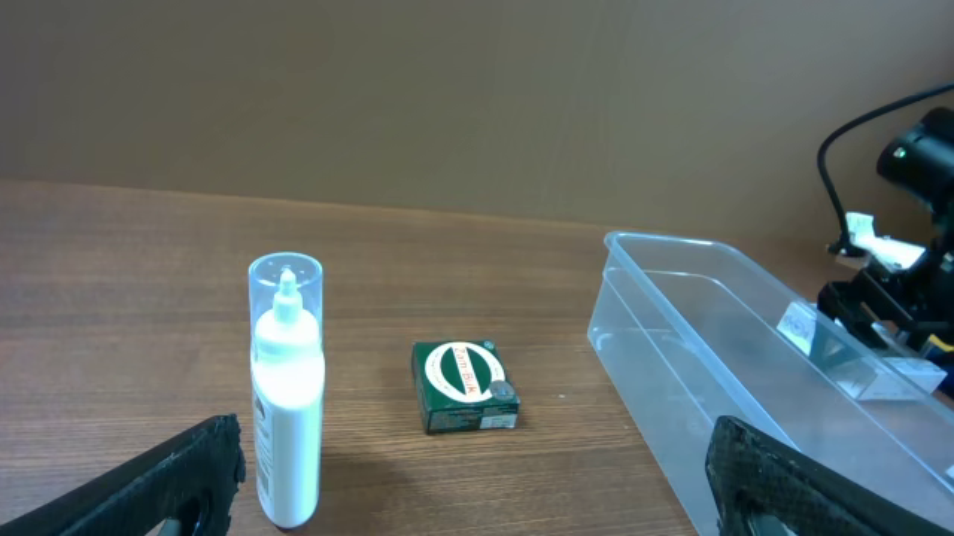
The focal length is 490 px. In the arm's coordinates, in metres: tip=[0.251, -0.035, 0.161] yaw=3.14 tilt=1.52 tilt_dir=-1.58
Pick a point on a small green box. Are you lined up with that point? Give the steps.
Small green box: pixel (468, 401)
Spot straight below the gripper: below the image
Offset right in the image ≈ 0.010 m
Offset up in the image ≈ 0.167 m
Image right, in the arm's axes = (cos(yaw), sin(yaw)) = (cos(3.14), sin(3.14)) = (-1.000, 0.002)
Image up, in the arm's axes = (-sin(yaw), cos(yaw)) = (-0.002, -1.000)
Move = offset right × image right + offset up × image up = 0.010 × (-1.000, 0.002) + 0.167 × (-0.002, -1.000) = (-0.010, -0.167) m
Target = tip + move = (0.251, -0.035) + (-0.010, -0.167) = (0.241, -0.202) m
Distance to move = √((-0.010)² + (-0.167)²) = 0.167 m
Lined up (within 0.02 m)? 0.167 ≥ 0.02, so no
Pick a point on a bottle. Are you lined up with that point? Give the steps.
Bottle: pixel (283, 273)
Spot straight below the gripper: below the image
Offset right in the image ≈ -0.079 m
Offset up in the image ≈ 0.110 m
Image right, in the arm's axes = (cos(yaw), sin(yaw)) = (cos(3.14), sin(3.14)) = (-1.000, 0.002)
Image up, in the arm's axes = (-sin(yaw), cos(yaw)) = (-0.002, -1.000)
Move = offset right × image right + offset up × image up = -0.079 × (-1.000, 0.002) + 0.110 × (-0.002, -1.000) = (0.079, -0.110) m
Target = tip + move = (0.251, -0.035) + (0.079, -0.110) = (0.330, -0.145) m
Distance to move = √(0.079² + (-0.110)²) = 0.135 m
Lined up (within 0.02 m)? 0.135 ≥ 0.02, so no
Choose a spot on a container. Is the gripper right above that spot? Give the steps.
Container: pixel (701, 358)
Spot straight below the gripper: below the image
Offset right in the image ≈ 0.135 m
Offset up in the image ≈ 0.146 m
Image right, in the arm's axes = (cos(yaw), sin(yaw)) = (cos(3.14), sin(3.14)) = (-1.000, 0.002)
Image up, in the arm's axes = (-sin(yaw), cos(yaw)) = (-0.002, -1.000)
Move = offset right × image right + offset up × image up = 0.135 × (-1.000, 0.002) + 0.146 × (-0.002, -1.000) = (-0.135, -0.146) m
Target = tip + move = (0.251, -0.035) + (-0.135, -0.146) = (0.116, -0.181) m
Distance to move = √((-0.135)² + (-0.146)²) = 0.199 m
Lined up (within 0.02 m)? 0.199 ≥ 0.02, so no
